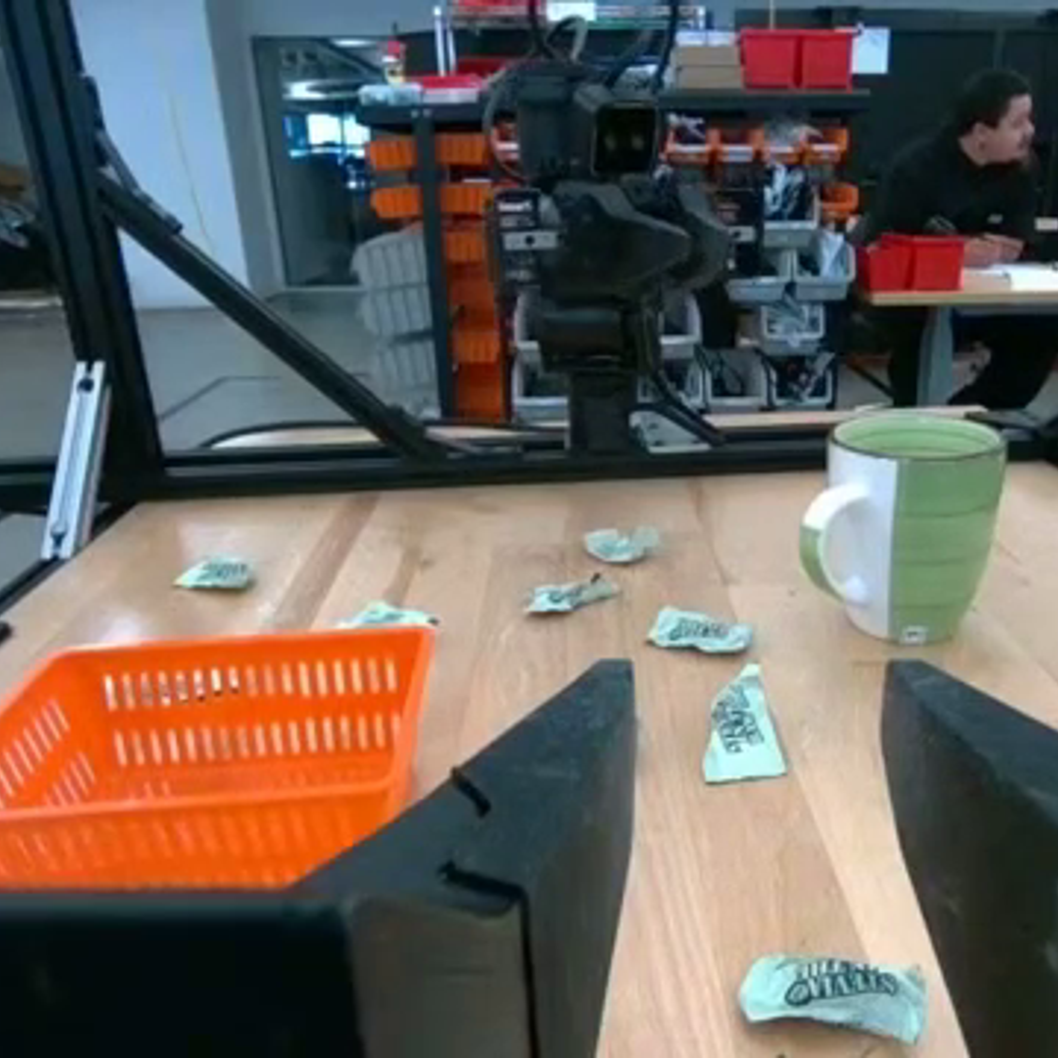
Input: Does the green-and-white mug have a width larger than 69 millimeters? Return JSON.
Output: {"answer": true}
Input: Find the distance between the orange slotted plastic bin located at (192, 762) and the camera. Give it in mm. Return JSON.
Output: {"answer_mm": 392}
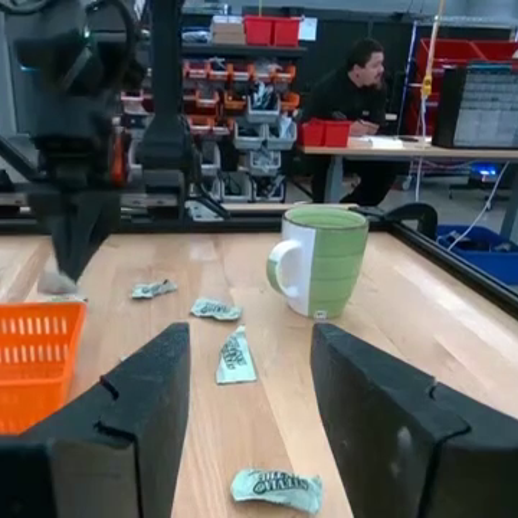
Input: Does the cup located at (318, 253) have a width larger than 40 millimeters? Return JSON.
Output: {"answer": true}
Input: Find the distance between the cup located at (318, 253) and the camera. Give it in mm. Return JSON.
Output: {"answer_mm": 454}
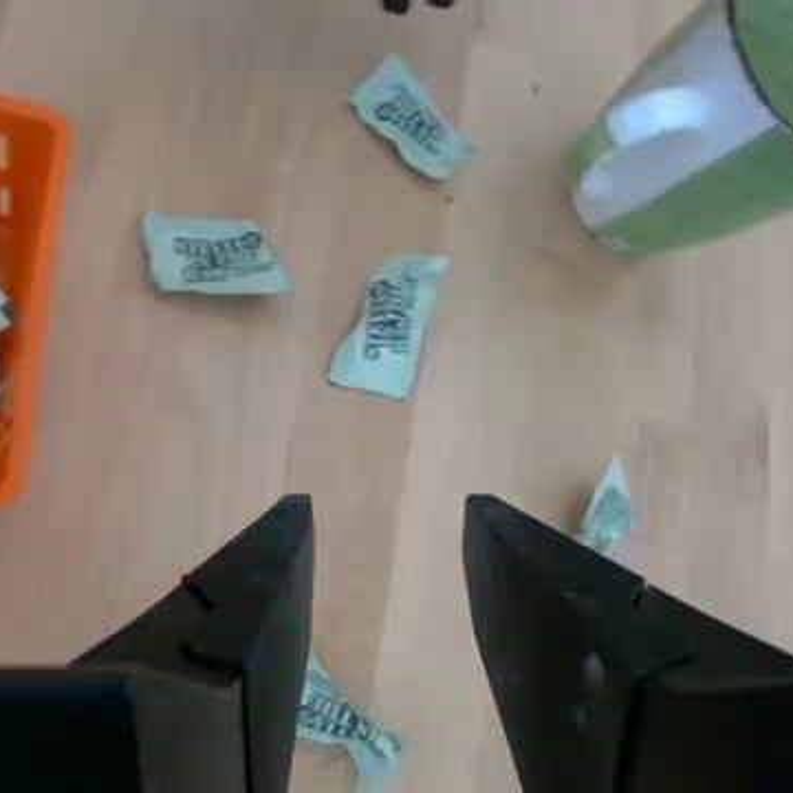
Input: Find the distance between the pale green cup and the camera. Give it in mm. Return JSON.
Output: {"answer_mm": 234}
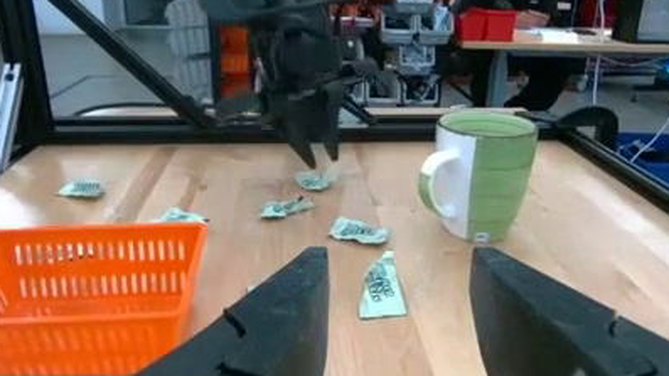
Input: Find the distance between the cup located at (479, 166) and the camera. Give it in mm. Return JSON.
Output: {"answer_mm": 454}
